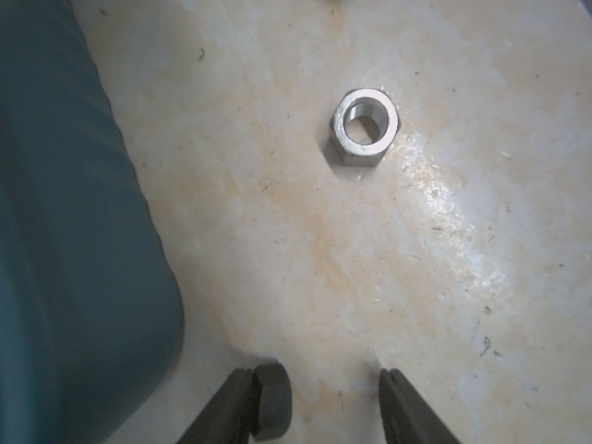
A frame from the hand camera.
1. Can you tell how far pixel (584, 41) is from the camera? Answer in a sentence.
Pixel (584, 41) is at a depth of 9 centimeters.
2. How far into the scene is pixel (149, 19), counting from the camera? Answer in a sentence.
Measured from the camera, pixel (149, 19) is 12 centimeters away.
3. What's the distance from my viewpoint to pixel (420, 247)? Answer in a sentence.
Pixel (420, 247) sits 10 centimeters from the camera.
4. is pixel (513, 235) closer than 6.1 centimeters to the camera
nope
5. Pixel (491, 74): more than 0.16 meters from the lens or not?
nope
